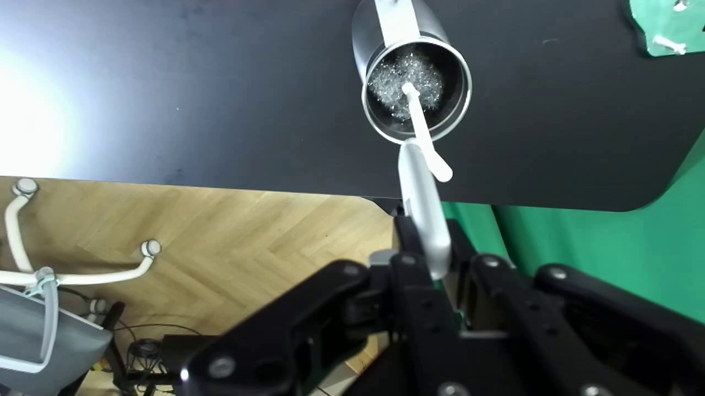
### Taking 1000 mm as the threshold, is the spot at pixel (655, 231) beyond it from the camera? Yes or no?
No.

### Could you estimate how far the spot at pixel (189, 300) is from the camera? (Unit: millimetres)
1873 mm.

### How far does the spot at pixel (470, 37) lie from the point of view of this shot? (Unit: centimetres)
50.8 cm.

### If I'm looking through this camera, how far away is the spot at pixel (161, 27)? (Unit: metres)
0.495 m.

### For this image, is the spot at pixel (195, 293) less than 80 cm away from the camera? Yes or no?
No.

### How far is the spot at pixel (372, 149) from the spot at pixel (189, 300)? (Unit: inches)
62.8 in.

